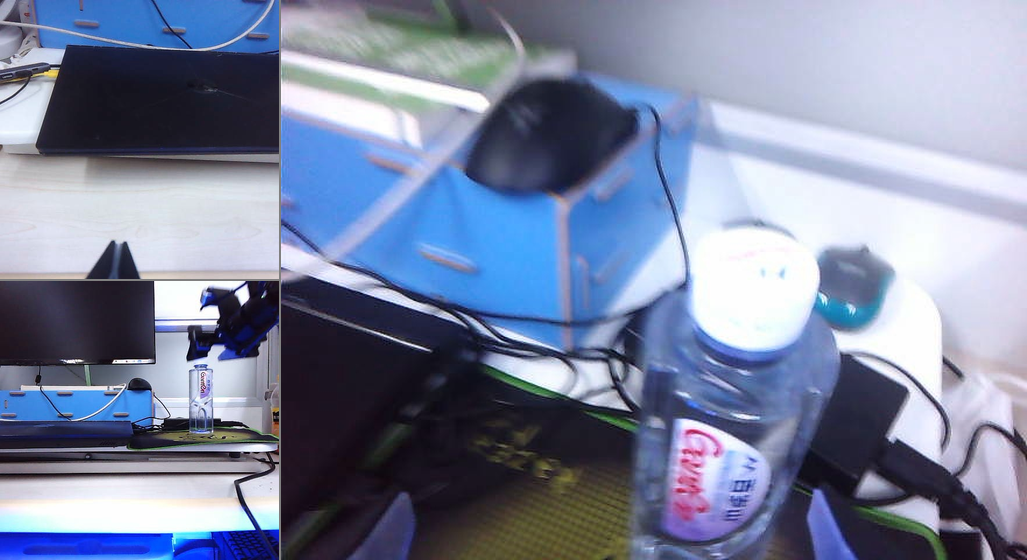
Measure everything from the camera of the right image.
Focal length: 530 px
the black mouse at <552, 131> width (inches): 2.7
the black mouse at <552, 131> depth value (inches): 11.6
